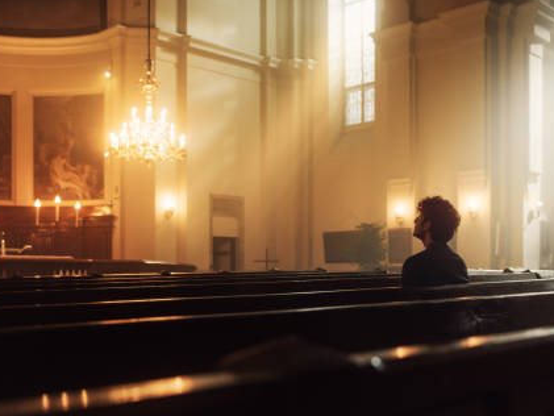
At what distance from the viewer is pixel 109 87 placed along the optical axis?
592 inches

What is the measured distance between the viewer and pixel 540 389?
129 centimetres

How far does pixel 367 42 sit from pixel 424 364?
1776 cm

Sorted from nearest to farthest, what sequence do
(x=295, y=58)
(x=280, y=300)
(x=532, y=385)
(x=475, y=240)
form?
(x=532, y=385) < (x=280, y=300) < (x=475, y=240) < (x=295, y=58)

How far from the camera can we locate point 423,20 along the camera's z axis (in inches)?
598

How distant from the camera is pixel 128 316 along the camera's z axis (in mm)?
2201

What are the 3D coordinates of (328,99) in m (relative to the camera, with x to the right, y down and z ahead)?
(1.49, -3.16, 18.14)

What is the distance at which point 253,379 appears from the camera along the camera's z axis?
730mm

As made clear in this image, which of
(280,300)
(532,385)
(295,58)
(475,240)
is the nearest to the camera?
(532,385)

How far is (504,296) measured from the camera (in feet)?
7.26

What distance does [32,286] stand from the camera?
4065 mm

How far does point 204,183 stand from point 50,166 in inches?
152

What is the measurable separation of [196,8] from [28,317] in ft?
49.8

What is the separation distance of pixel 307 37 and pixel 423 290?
16.3 metres

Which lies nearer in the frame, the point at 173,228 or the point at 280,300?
the point at 280,300

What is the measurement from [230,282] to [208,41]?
12.7 m

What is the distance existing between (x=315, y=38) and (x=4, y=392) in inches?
705

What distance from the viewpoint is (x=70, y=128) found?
15.4 metres

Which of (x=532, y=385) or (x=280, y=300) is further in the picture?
(x=280, y=300)

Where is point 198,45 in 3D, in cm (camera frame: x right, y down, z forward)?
(-203, -417, 1592)

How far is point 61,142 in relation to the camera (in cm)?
1544

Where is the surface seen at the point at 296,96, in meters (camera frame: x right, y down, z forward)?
(0.57, -3.21, 18.00)
